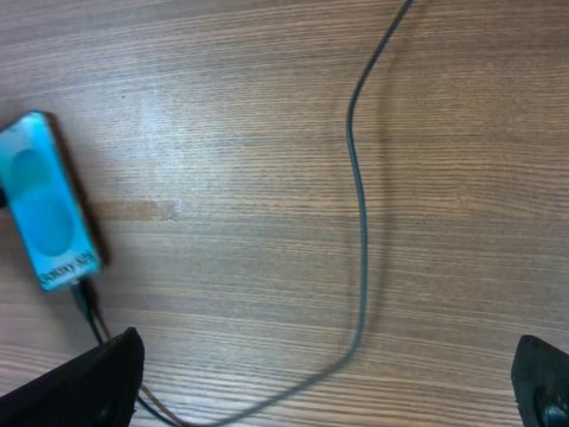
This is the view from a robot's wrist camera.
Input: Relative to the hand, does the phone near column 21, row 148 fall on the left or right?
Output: The phone near column 21, row 148? left.
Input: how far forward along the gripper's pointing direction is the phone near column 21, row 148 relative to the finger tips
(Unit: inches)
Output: Estimated 9.7 inches.
